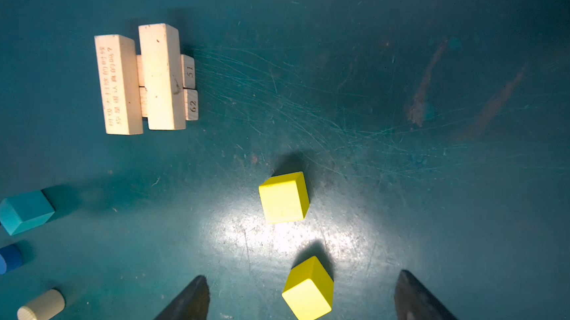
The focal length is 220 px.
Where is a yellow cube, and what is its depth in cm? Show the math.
Pixel: (308, 292)
Endpoints: (288, 305), (330, 277)
Apparent size = sqrt((330 - 288)^2 + (305 - 277)^2) = 50 px
Real size: about 4.1 cm
Distance = focal length * real size / apparent size = 220 * 4.1 / 50 = 18.0 cm
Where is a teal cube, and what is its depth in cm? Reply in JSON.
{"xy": [30, 211], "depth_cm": 24.8}
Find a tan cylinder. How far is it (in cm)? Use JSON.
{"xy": [46, 306], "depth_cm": 27.3}
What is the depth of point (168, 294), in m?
0.248
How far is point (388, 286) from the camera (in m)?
0.192
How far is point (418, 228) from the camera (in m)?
0.179
